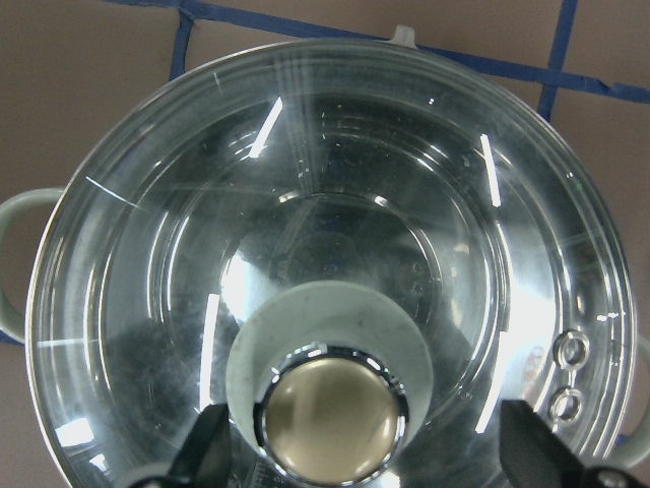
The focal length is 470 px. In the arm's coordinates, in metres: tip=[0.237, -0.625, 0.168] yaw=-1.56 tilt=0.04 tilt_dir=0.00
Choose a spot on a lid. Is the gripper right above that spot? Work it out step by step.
Lid: pixel (280, 127)
Going straight down, the gripper lands at: (362, 417)
Offset right in the image ~ -0.031 m
Offset up in the image ~ 0.106 m
Image right, in the arm's axes = (cos(yaw), sin(yaw)) = (cos(-1.56), sin(-1.56)) = (0.011, -1.000)
Image up, in the arm's axes = (-sin(yaw), cos(yaw)) = (1.000, 0.011)
Move = offset right * image right + offset up * image up = -0.031 * (0.011, -1.000) + 0.106 * (1.000, 0.011) = (0.106, 0.032) m
Target = tip + move = (0.237, -0.625) + (0.106, 0.032) = (0.343, -0.593) m
Distance to move = sqrt(0.106**2 + 0.032**2) = 0.111 m
Lined up (within 0.02 m)? 0.111 >= 0.02, so no
